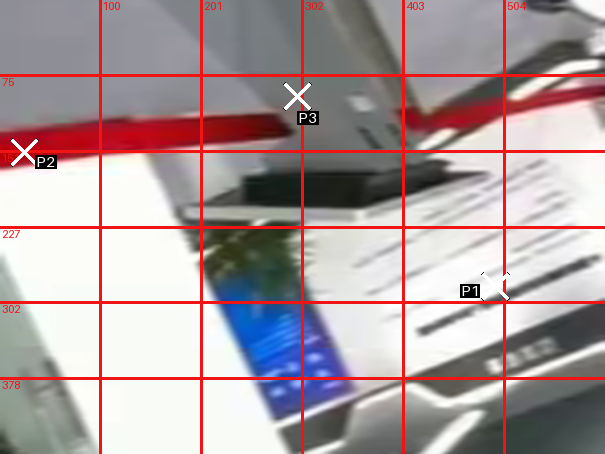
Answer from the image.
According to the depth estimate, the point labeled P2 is 1.13 meters from the camera.
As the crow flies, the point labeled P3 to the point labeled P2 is 0.48 meters.
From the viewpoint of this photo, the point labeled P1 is 6.76 meters away.
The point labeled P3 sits 1.46 meters from the camera.
